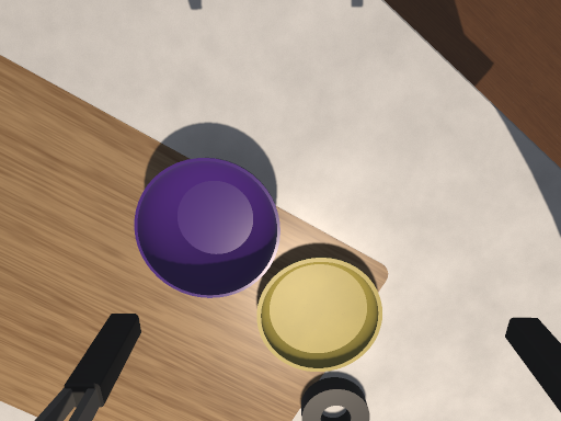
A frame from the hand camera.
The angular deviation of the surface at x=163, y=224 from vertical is 40°.
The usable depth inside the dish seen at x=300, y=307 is 1.4 centimeters.
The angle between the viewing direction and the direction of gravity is 14°.
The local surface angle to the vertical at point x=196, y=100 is 90°.
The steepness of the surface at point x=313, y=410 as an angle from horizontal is 0°.
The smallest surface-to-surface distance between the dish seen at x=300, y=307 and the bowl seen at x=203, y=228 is 2.4 centimeters.
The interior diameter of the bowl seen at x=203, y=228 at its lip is 11.8 centimeters.
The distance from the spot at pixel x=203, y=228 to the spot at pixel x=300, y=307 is 12.7 centimeters.
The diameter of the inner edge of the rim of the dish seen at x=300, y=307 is 11.5 centimeters.
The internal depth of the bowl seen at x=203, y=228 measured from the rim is 4.2 centimeters.
